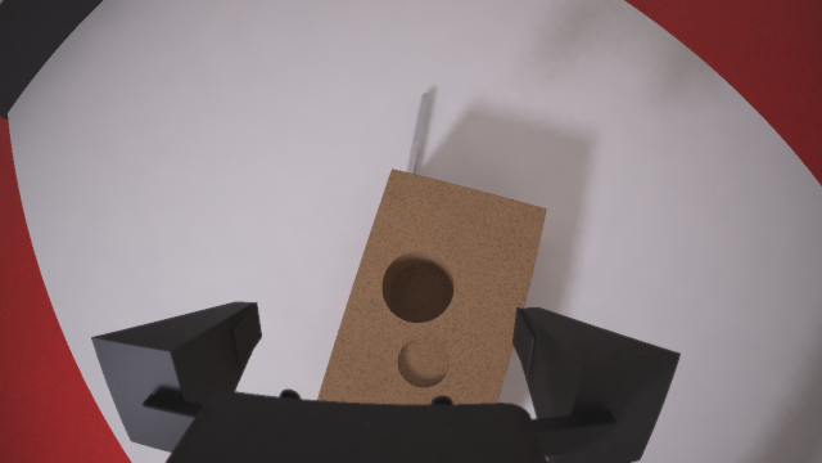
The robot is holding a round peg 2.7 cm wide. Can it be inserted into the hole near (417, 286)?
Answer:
yes
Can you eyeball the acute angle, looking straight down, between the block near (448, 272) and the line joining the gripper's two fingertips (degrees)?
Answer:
74°
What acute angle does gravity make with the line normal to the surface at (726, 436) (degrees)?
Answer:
0°
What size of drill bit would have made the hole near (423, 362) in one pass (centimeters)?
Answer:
3.0 cm
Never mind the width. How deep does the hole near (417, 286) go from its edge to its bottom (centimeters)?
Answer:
3.7 cm
